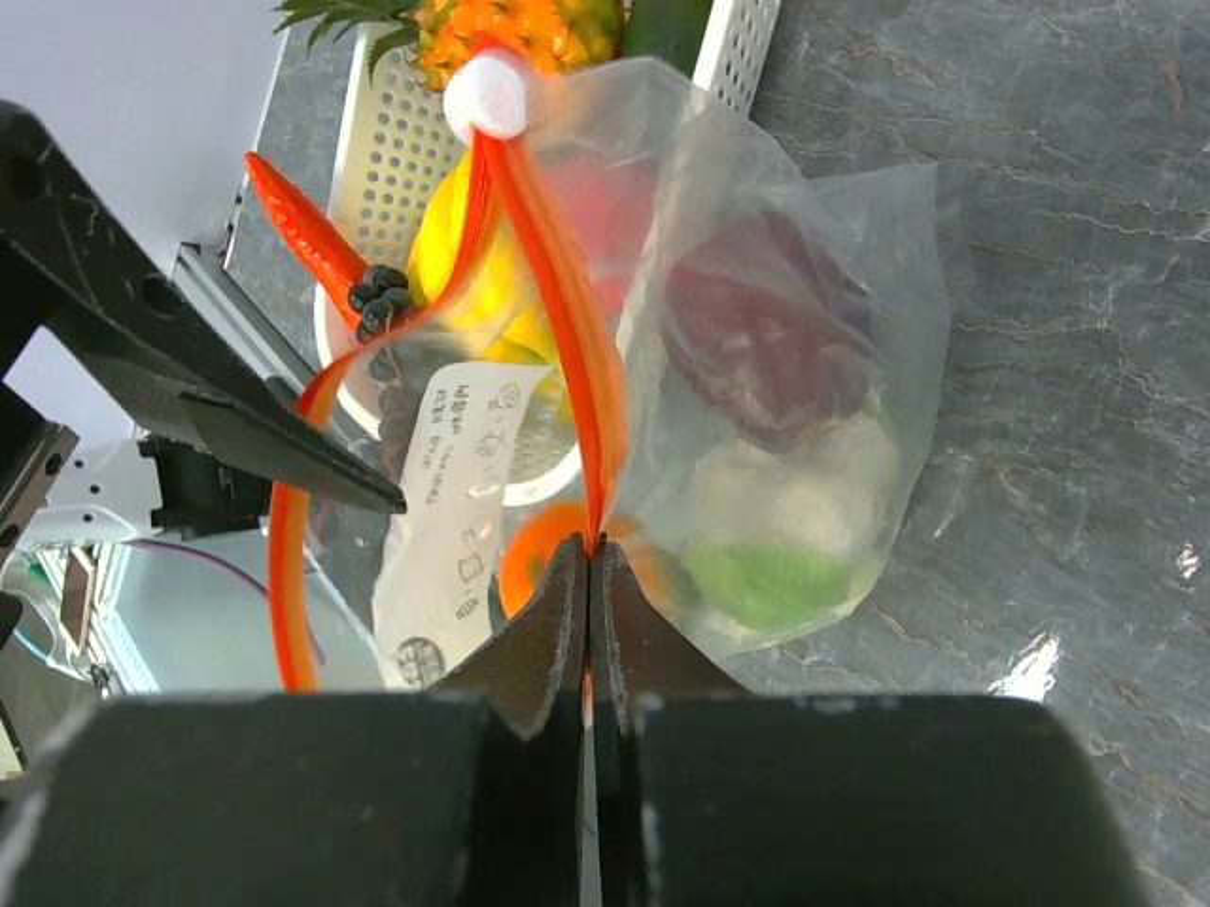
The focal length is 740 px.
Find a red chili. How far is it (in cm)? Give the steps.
Position in the image: (333, 263)
Endpoints: (290, 249), (328, 220)
Span in the image = √((328 − 290)² + (249 − 220)²) = 48 px
Real span ≈ 2.8 cm
Distance from the camera = focal length × real span ÷ span in the image = 740 × 2.8 ÷ 48 = 43.2 cm
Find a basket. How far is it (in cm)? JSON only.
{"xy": [397, 150], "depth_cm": 45.6}
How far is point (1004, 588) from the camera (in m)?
0.331
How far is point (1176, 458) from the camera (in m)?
0.291
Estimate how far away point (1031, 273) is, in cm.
31.5
